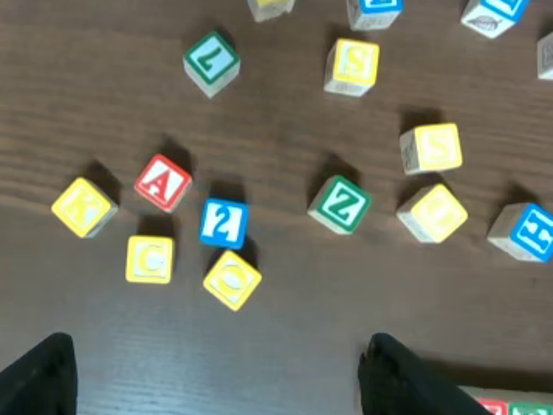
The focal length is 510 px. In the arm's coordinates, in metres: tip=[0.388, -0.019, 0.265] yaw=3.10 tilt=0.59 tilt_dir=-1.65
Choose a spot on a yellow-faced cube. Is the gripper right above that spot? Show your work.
Yellow-faced cube: at (233, 277)
Spot straight below the gripper: (204, 285)
Offset right in the image ≈ 0.019 m
Offset up in the image ≈ 0.005 m
Image right, in the arm's axes = (cos(yaw), sin(yaw)) = (cos(3.10), sin(3.10)) = (-0.999, 0.042)
Image up, in the arm's axes = (-sin(yaw), cos(yaw)) = (-0.042, -0.999)
Move = offset right · image right + offset up · image up = 0.019 · (-0.999, 0.042) + 0.005 · (-0.042, -0.999) = (-0.019, -0.004) m
Goal = tip + move = (0.388, -0.019) + (-0.019, -0.004) = (0.369, -0.023) m
Distance to move = √((-0.019)² + (-0.004)²) = 0.019 m
Lined up (within 0.02 m)? 0.019 < 0.02, so yes
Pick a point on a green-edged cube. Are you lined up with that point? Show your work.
Green-edged cube: at (340, 206)
Spot straight below the gripper: (204, 285)
Offset right in the image ≈ 0.092 m
Offset up in the image ≈ 0.053 m
Image right, in the arm's axes = (cos(yaw), sin(yaw)) = (cos(3.10), sin(3.10)) = (-0.999, 0.042)
Image up, in the arm's axes = (-sin(yaw), cos(yaw)) = (-0.042, -0.999)
Move = offset right · image right + offset up · image up = 0.092 · (-0.999, 0.042) + 0.053 · (-0.042, -0.999) = (-0.094, -0.049) m
Goal = tip + move = (0.388, -0.019) + (-0.094, -0.049) = (0.294, -0.068) m
Distance to move = √((-0.094)² + (-0.049)²) = 0.106 m
Lined up (within 0.02 m)? 0.106 ≥ 0.02, so no
